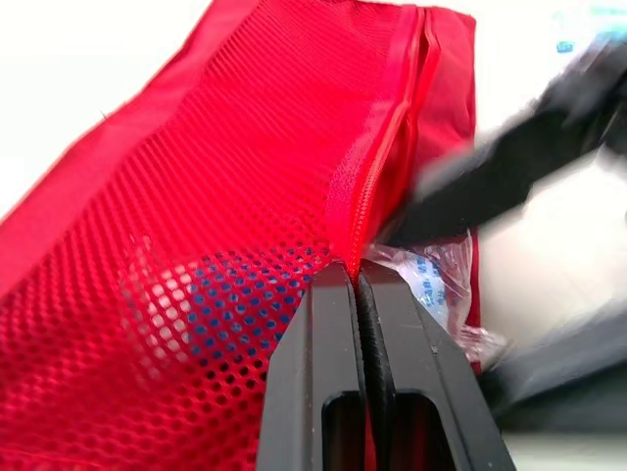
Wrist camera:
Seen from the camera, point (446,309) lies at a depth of 12.3 cm.
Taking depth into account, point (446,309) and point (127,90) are 19.3 cm apart.
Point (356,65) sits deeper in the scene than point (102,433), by 10.0 cm.
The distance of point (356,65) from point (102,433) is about 18.3 cm.
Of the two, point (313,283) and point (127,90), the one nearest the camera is point (313,283).
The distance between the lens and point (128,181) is 15.0 cm.
